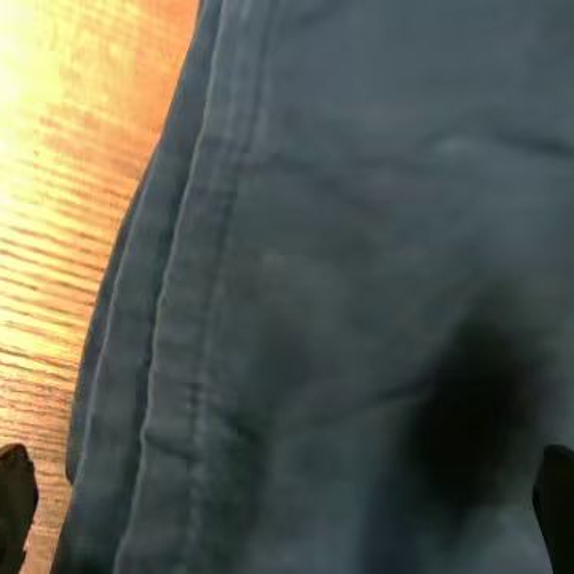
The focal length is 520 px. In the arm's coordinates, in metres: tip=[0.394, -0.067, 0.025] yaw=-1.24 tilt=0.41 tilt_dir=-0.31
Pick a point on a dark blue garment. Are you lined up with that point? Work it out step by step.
Dark blue garment: pixel (453, 270)
Spot straight below the gripper: (251, 405)
Offset right in the image ≈ 0.054 m
Offset up in the image ≈ 0.033 m
Image right, in the arm's axes = (cos(yaw), sin(yaw)) = (cos(-1.24), sin(-1.24)) = (0.325, -0.946)
Image up, in the arm's axes = (-sin(yaw), cos(yaw)) = (0.946, 0.325)
Move = offset right × image right + offset up × image up = 0.054 × (0.325, -0.946) + 0.033 × (0.946, 0.325) = (0.049, -0.040) m
Goal = tip + move = (0.394, -0.067) + (0.049, -0.040) = (0.443, -0.107) m
Distance to move = √(0.049² + (-0.040)²) = 0.063 m
Lined up (within 0.02 m)? 0.063 ≥ 0.02, so no
